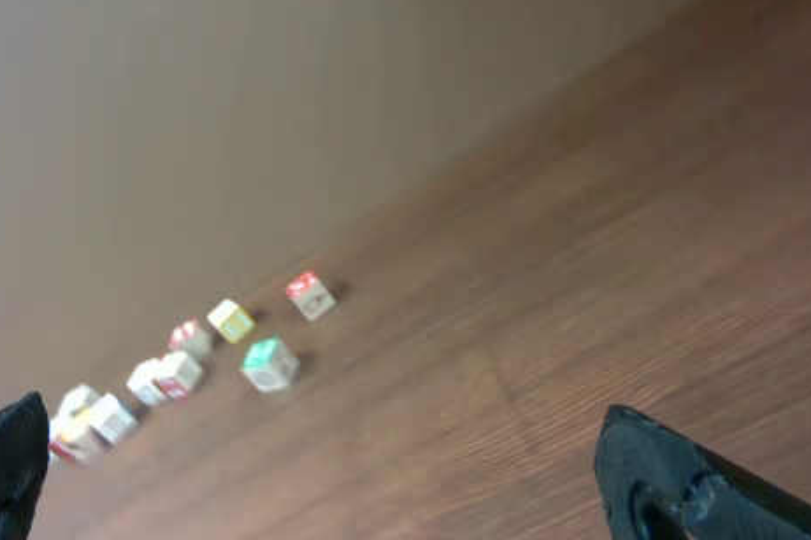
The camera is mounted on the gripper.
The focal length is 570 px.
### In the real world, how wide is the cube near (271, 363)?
about 4.4 cm

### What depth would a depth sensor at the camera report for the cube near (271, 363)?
about 45.0 cm

